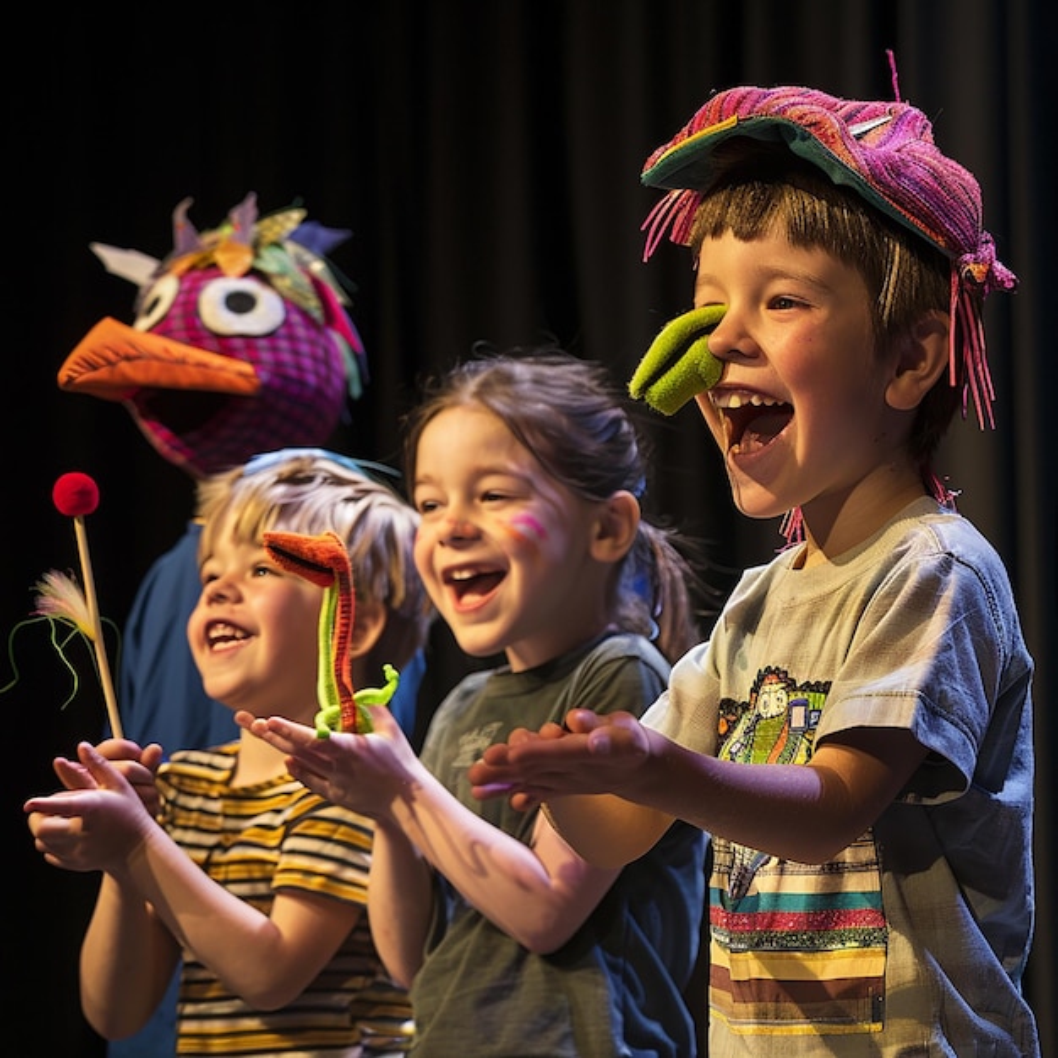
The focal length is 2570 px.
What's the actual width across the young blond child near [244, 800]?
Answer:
0.27 meters
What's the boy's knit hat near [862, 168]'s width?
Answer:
0.23 meters
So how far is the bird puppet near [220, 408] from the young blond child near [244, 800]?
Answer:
0.45 meters
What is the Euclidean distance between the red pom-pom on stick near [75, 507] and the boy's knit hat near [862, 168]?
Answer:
0.72 meters
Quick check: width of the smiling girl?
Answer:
0.31 meters
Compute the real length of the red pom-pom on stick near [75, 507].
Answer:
0.21 meters
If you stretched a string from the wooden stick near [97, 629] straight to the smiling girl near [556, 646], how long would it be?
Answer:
0.36 meters
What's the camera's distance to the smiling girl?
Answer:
2.05 meters
